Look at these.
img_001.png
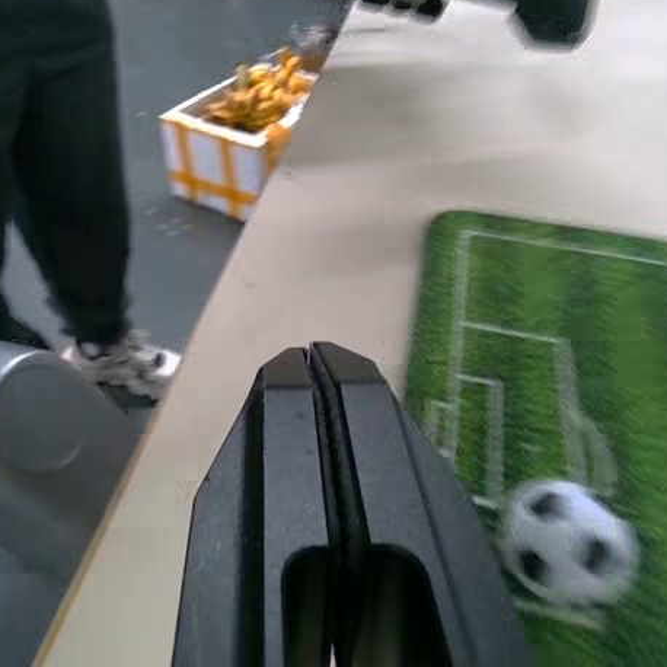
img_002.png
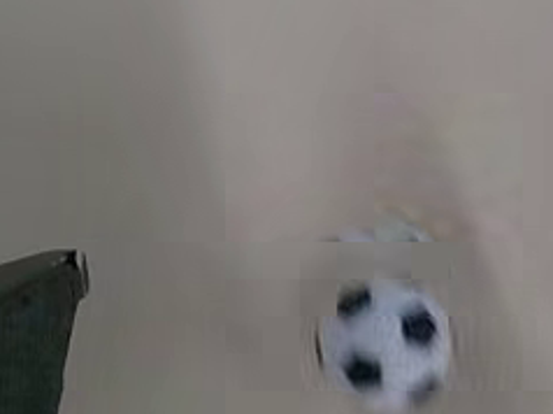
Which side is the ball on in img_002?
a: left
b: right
b
